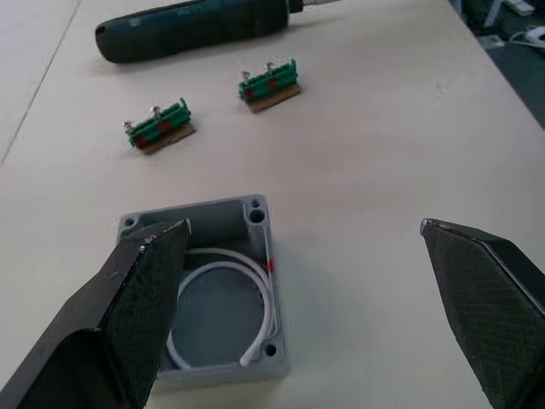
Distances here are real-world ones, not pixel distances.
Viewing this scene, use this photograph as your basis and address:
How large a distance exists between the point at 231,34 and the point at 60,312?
29.7 cm

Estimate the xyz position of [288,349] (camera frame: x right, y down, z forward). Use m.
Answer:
(0.007, 0.071, 0.161)

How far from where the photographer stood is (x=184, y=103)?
0.248 m

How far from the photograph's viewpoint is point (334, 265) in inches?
7.22

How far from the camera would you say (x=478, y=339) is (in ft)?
0.243

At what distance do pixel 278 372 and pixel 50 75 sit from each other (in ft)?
1.100

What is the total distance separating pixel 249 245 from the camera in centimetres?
18.7

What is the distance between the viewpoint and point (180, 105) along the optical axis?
0.248 metres

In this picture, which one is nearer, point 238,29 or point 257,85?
point 257,85

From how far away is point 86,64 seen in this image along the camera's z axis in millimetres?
321

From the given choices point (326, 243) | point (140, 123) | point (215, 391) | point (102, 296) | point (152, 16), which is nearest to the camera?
point (102, 296)

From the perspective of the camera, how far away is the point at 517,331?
0.062 m

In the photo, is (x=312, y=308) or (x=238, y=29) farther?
(x=238, y=29)

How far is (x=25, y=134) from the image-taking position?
0.274 metres

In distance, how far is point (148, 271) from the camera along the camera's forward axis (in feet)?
0.238

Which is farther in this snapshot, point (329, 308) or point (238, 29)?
point (238, 29)

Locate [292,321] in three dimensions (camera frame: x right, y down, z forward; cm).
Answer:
(1.0, 6.0, 16.9)

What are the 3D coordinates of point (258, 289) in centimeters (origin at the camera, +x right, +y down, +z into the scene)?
(-0.7, 4.6, 17.7)

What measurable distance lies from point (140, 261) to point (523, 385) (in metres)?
0.077

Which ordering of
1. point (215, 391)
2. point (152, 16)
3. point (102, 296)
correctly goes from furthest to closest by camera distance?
point (152, 16) > point (215, 391) > point (102, 296)

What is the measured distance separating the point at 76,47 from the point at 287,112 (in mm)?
245

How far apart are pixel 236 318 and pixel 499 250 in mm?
129

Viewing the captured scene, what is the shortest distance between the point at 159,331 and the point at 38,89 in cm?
32.8
